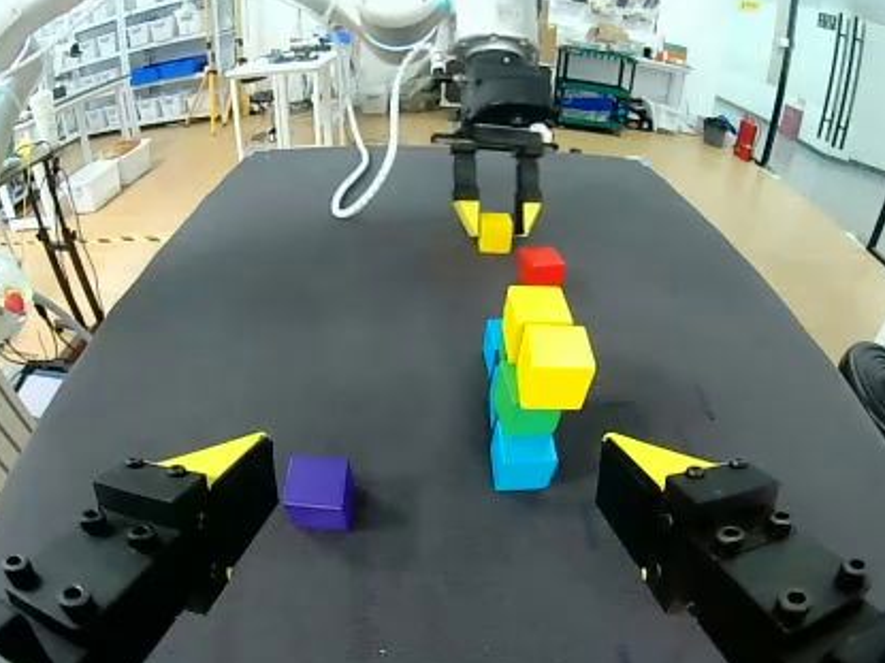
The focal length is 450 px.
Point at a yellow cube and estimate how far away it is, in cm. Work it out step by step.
Pixel: (555, 367)
Endpoints: (555, 407), (559, 326)
Size in pixels = sqrt((559 - 555)**2 + (407 - 326)**2) = 81 px
True size ~ 3.8 cm
Distance = focal length * true size / size in pixels = 450 * 3.8 / 81 = 21.1 cm
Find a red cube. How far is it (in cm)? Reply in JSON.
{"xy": [540, 265], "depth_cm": 37.5}
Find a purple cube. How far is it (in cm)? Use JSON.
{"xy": [318, 495], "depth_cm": 19.1}
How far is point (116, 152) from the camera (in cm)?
251.0
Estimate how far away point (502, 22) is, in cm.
40.0
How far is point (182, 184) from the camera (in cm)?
249.7
